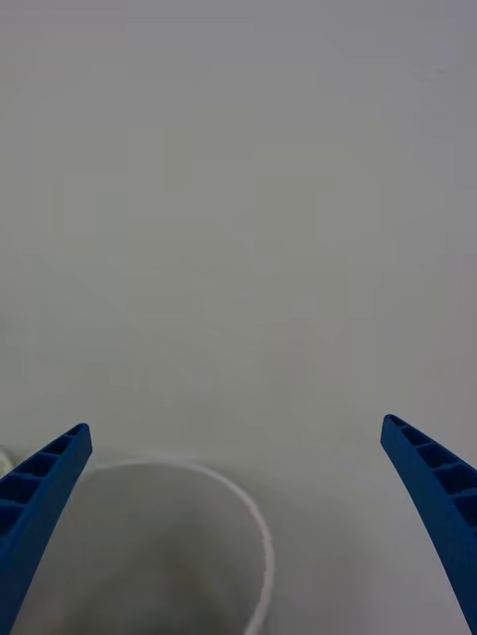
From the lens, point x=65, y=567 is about 0.329 meters away.
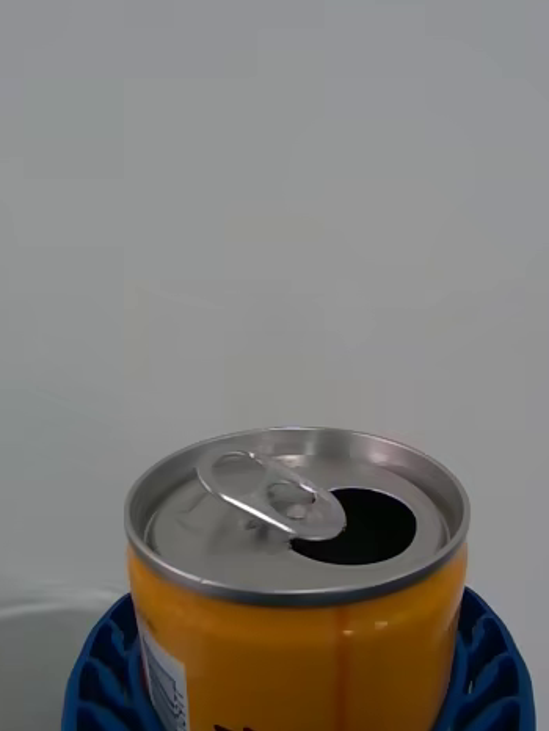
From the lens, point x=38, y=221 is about 0.257 meters away.
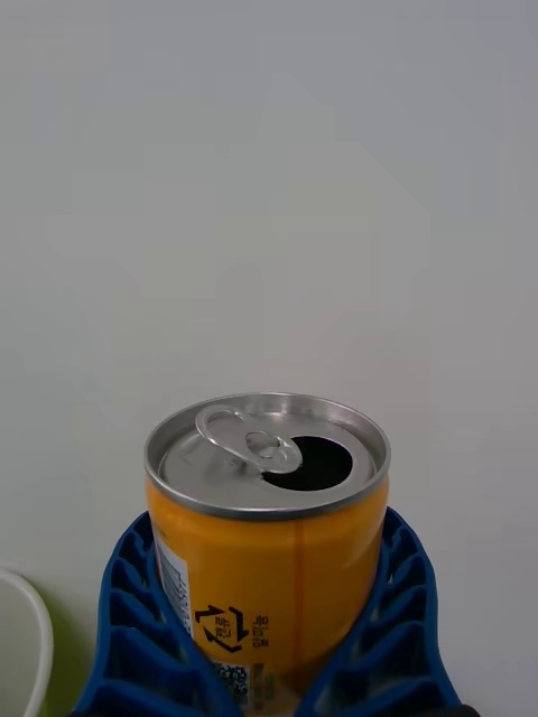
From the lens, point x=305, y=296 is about 0.191 meters away.
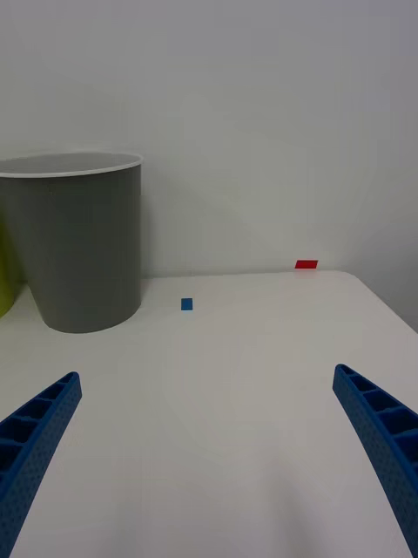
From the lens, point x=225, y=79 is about 0.514 meters away.
